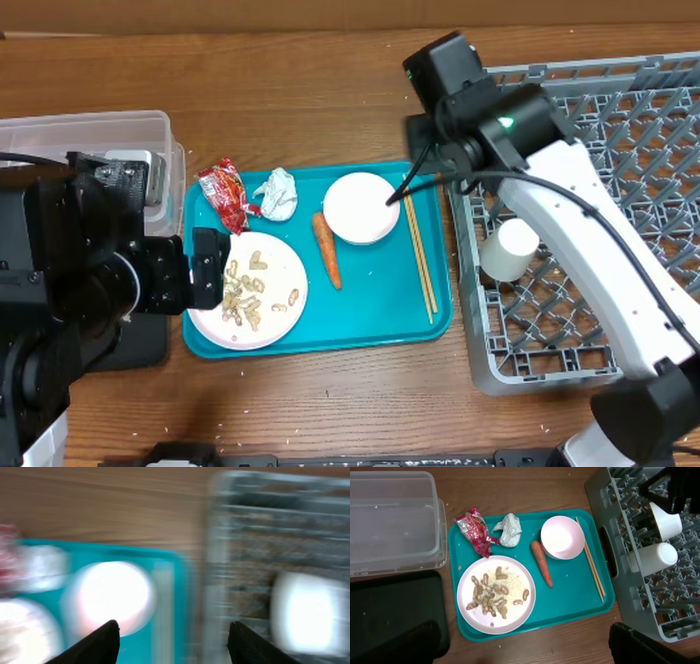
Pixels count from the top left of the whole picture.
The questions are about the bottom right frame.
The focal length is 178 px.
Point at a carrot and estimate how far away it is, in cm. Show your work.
Position in the image: (541, 562)
Endpoints: (534, 541), (550, 587)
Span in pixels = √((550 − 534)² + (587 − 541)²) = 49 px
Real span ≈ 12.6 cm
Distance from the camera = focal length × real span / span in pixels = 178 × 12.6 / 49 = 45.8 cm
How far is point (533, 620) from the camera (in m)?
0.447
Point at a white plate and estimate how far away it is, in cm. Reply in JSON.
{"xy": [496, 594], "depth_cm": 42.9}
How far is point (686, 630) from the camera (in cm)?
42.3
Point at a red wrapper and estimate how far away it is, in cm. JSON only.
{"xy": [476, 531], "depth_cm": 43.9}
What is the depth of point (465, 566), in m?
0.444
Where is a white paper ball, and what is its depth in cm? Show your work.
Position in the image: (508, 528)
Endpoints: (499, 541), (519, 523)
Span in pixels = √((519 − 499)² + (541 − 523)²) = 27 px
Real span ≈ 6.9 cm
Distance from the camera = focal length × real span / span in pixels = 178 × 6.9 / 27 = 45.5 cm
